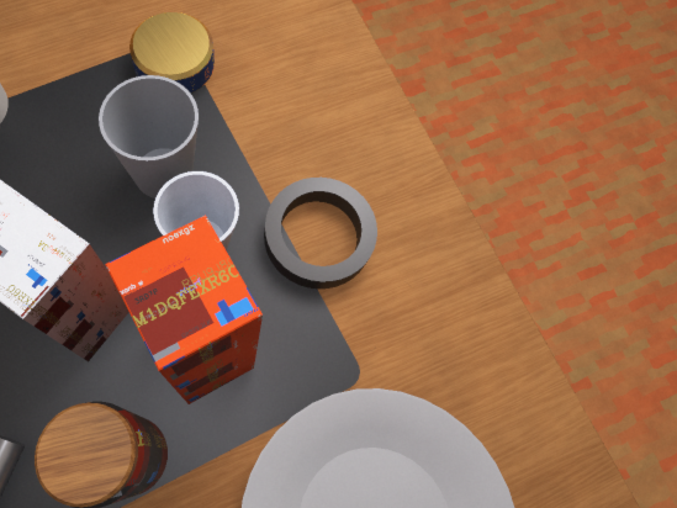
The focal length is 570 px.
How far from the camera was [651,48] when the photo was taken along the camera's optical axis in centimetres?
198.3

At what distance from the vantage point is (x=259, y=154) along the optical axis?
58.2cm

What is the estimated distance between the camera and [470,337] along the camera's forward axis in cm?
55.2

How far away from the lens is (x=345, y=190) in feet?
1.820

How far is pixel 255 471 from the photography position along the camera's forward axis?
1.502 feet

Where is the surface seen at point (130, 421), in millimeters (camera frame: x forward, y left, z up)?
(348, 132, -106)

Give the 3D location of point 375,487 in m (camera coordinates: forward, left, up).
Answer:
(0.487, -0.030, -0.198)

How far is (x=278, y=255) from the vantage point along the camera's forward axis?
52.1 cm

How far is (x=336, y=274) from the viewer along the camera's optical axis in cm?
52.4

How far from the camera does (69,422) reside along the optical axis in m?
0.325

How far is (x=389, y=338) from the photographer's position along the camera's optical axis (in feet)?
1.766
